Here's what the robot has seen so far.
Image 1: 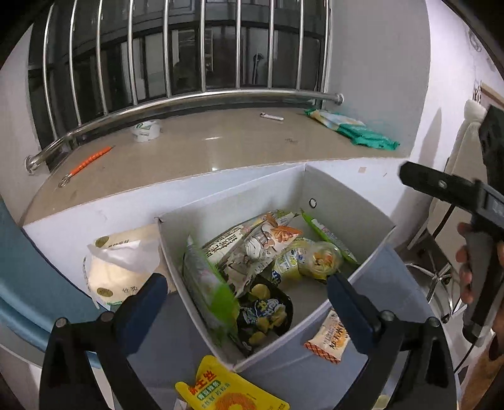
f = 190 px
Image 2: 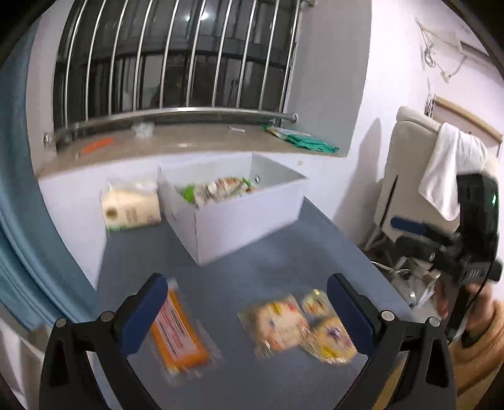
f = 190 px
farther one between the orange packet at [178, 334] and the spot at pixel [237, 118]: spot at pixel [237, 118]
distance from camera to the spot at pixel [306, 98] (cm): 89.9
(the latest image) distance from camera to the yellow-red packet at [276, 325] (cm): 24.1
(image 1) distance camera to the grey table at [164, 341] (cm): 22.0
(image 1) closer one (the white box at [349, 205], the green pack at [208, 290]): green pack
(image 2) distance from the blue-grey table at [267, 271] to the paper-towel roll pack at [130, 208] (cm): 30.6
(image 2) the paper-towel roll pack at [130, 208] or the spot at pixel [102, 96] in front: paper-towel roll pack at [130, 208]
